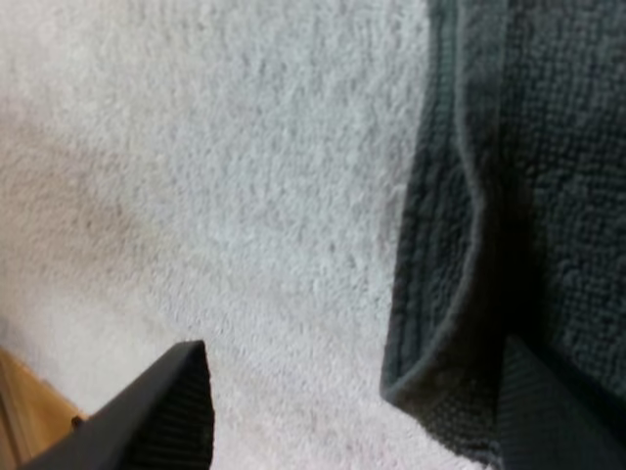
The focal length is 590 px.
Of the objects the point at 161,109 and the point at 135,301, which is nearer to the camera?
the point at 161,109

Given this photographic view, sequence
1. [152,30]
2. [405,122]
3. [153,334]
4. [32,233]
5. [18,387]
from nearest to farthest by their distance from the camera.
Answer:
[405,122] < [152,30] < [153,334] < [32,233] < [18,387]

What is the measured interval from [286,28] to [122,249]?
15.0cm

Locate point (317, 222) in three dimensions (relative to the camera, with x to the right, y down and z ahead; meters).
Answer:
(-0.001, -0.007, 0.191)

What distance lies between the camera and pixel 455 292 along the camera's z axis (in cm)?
14.0

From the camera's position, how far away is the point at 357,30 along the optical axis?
0.522ft

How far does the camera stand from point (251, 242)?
216 mm

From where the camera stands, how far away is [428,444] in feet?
0.624

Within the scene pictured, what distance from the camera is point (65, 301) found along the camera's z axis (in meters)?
0.346

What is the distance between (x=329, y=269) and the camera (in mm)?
194

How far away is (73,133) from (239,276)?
0.114 metres

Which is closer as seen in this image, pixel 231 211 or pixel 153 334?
pixel 231 211

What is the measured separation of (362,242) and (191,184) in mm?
82

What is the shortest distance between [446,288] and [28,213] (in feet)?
0.915

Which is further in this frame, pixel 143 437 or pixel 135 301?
pixel 135 301

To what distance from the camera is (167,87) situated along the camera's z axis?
219 mm

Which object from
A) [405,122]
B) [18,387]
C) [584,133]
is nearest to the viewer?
[584,133]

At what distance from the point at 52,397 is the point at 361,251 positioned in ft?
1.076

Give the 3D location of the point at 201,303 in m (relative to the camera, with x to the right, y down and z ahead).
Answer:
(-0.050, 0.025, 0.251)

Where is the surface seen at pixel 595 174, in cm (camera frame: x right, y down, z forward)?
(5.8, -1.5, 12.6)

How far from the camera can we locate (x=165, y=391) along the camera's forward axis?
88 mm

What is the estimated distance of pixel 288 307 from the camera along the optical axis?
0.214 m

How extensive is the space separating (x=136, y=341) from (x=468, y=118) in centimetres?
22.5
